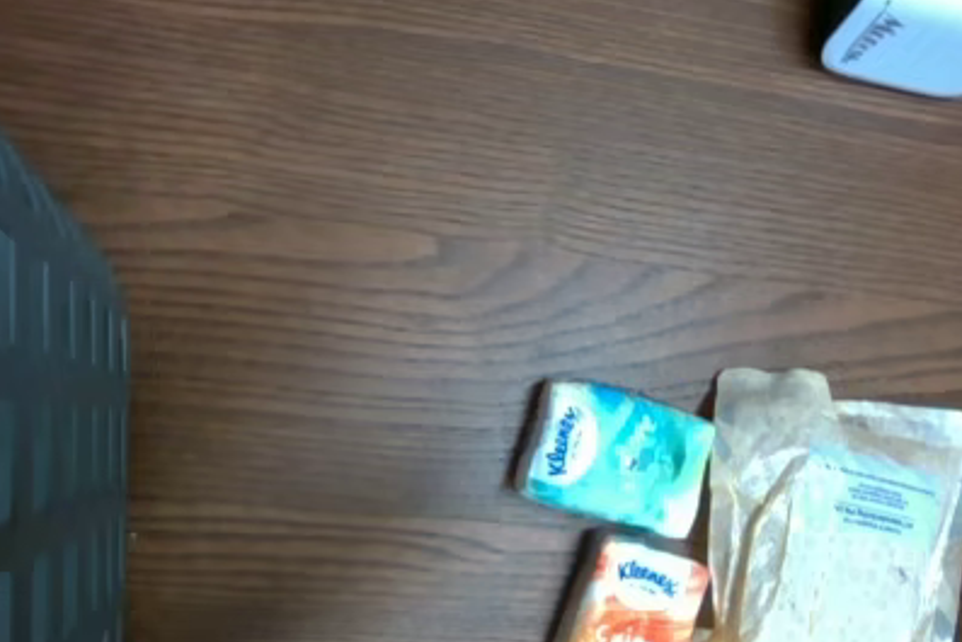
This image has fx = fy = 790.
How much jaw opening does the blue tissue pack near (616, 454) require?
5.3 centimetres.

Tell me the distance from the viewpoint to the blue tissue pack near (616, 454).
32.7 centimetres.

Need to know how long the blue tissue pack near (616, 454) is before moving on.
7.5 centimetres.

